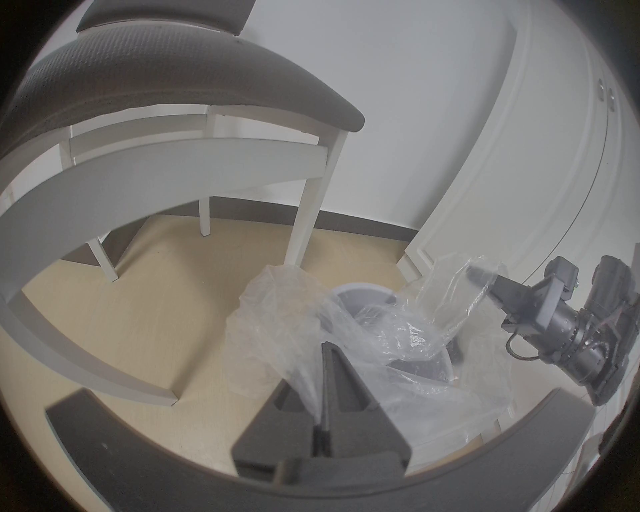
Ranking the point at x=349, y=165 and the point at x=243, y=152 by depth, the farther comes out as the point at x=349, y=165.
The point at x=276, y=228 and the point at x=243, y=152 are 60 cm apart.
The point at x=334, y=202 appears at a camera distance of 70 cm.
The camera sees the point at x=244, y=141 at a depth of 9 cm.
